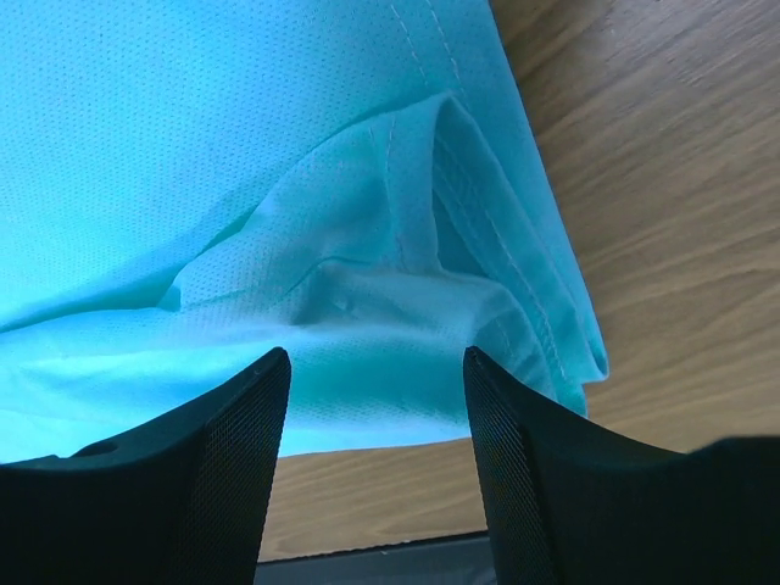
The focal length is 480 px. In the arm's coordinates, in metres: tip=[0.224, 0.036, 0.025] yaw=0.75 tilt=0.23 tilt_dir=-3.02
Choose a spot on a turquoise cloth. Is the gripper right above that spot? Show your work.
Turquoise cloth: pixel (239, 177)
Where the gripper would land: (373, 358)
Error right in the picture ≈ -0.037 m
Error up in the picture ≈ 0.054 m
Picture right, in the arm's axes = (cos(yaw), sin(yaw)) = (cos(0.75), sin(0.75)) = (0.732, 0.682)
Picture up, in the arm's axes = (-sin(yaw), cos(yaw)) = (-0.682, 0.732)
Move = error right × picture right + error up × picture up = -0.037 × (0.732, 0.682) + 0.054 × (-0.682, 0.732) = (-0.064, 0.014) m
Target = tip + move = (0.224, 0.036) + (-0.064, 0.014) = (0.160, 0.050) m
Distance to move = √((-0.064)² + 0.014²) = 0.066 m
Lined up (within 0.02 m)? 0.066 ≥ 0.02, so no
